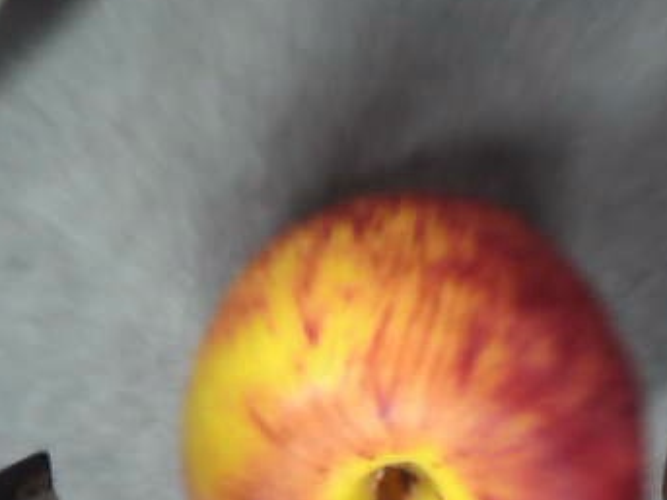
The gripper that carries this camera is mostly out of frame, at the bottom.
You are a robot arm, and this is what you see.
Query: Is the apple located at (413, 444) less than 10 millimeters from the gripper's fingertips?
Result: No.
